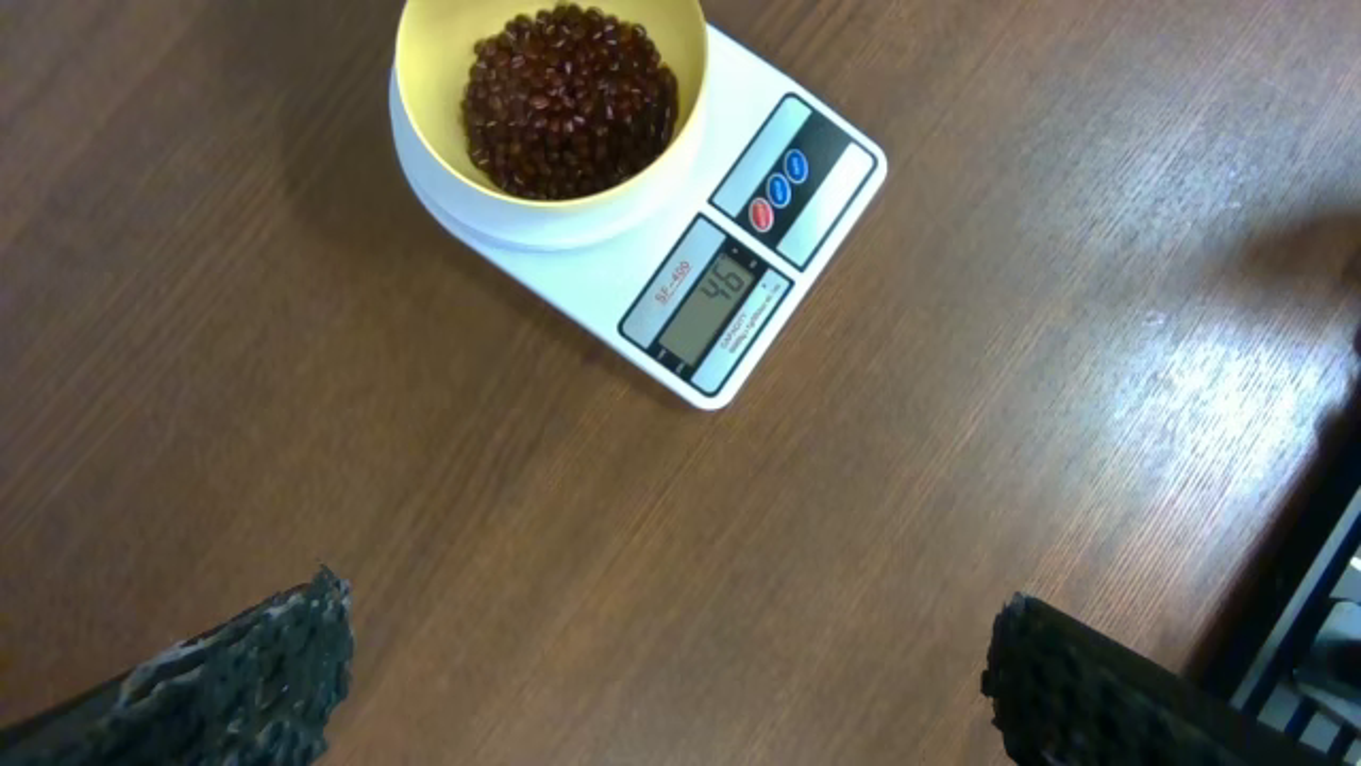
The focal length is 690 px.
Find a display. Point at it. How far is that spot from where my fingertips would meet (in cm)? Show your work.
Where the fingertips would meet: at (674, 628), depth: about 9.5 cm
Display: at (726, 284), depth: about 32.0 cm
Ahead = object depth - fingertip depth = 32.0 - 9.5 = 22.5 cm
Right of the fingertips: about 2.1 cm
Down from the fingertips: about -8.0 cm
Total distance = sqrt(ahead^2 + right^2 + down^2) = sqrt(22.5^2 + 2.1^2 + (-8.0)^2) = 24.0 cm
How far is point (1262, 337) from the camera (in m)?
0.340
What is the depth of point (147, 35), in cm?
35.1
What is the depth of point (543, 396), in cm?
33.3
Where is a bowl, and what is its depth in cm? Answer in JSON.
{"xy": [532, 224], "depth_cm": 28.1}
